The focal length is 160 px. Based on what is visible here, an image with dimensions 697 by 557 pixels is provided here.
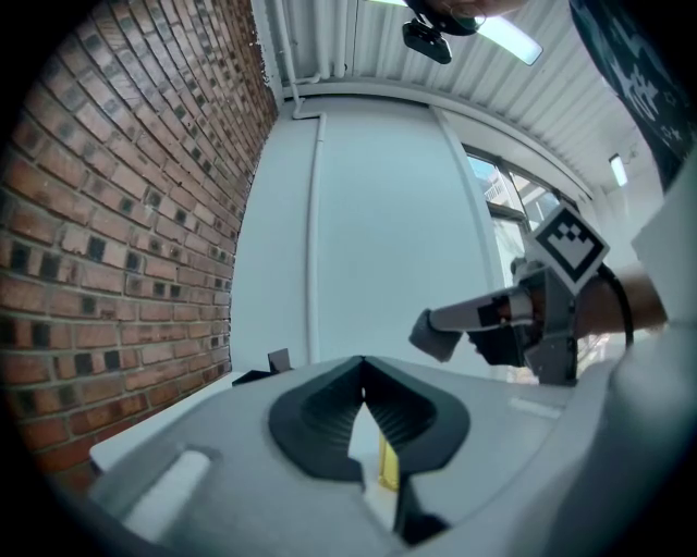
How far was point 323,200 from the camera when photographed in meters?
0.742

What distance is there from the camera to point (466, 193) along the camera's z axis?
0.796m

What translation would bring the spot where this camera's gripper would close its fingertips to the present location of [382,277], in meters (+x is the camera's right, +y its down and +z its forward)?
(0.111, -0.044, 0.573)

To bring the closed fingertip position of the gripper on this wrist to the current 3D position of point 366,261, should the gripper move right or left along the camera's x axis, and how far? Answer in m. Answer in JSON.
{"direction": "right", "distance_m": 0.043}

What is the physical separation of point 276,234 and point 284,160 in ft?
1.593

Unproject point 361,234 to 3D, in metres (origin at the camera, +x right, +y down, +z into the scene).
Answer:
(0.029, -0.186, 0.715)

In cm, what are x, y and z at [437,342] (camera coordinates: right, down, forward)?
(9.8, 7.9, 17.5)

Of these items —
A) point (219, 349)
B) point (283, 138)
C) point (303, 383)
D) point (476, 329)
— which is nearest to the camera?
point (303, 383)

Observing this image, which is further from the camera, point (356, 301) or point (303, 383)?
point (356, 301)

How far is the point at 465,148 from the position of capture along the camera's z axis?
121.6 cm

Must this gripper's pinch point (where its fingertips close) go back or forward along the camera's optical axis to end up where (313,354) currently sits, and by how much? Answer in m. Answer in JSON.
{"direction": "forward", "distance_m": 0.479}

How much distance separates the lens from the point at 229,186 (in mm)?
571

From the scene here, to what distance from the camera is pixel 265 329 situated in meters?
0.613

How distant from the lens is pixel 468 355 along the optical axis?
2.062ft

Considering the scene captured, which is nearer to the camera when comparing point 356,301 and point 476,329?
point 476,329

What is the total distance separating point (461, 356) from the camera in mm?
628

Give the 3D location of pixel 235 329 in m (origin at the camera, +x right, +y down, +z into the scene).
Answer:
(-0.522, 0.235, 0.606)

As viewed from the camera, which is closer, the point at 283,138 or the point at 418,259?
the point at 418,259

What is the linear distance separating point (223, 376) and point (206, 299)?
339 mm

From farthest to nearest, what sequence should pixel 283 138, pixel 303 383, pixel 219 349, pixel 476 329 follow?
1. pixel 283 138
2. pixel 219 349
3. pixel 476 329
4. pixel 303 383

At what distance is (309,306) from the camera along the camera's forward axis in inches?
24.60

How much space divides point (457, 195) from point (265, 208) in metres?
1.043

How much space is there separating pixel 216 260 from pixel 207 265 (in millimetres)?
56

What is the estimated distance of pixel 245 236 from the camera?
688 millimetres

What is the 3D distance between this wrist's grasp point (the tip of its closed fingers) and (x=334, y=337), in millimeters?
563

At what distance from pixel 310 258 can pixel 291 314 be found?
0.810ft

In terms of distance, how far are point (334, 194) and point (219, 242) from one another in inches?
22.27
